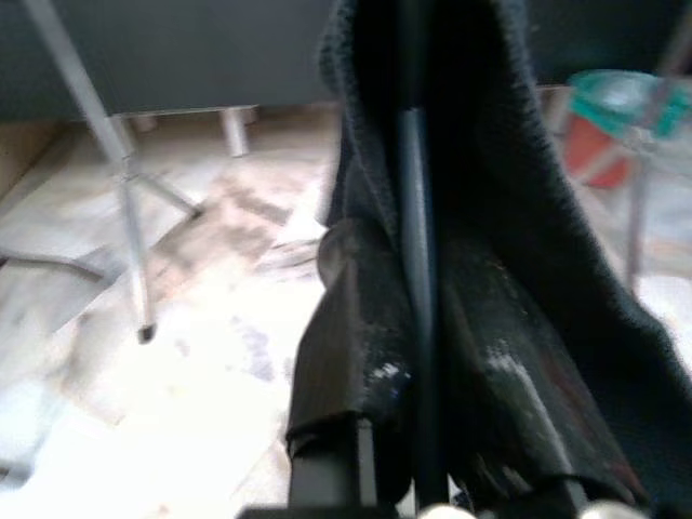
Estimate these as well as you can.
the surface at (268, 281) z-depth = 40.5 inches
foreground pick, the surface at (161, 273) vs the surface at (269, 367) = The surface at (269, 367)
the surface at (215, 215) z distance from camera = 48.6 inches
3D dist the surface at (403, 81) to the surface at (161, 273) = 43.5 inches
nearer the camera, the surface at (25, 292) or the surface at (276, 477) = The surface at (276, 477)
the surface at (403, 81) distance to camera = 3.1 inches
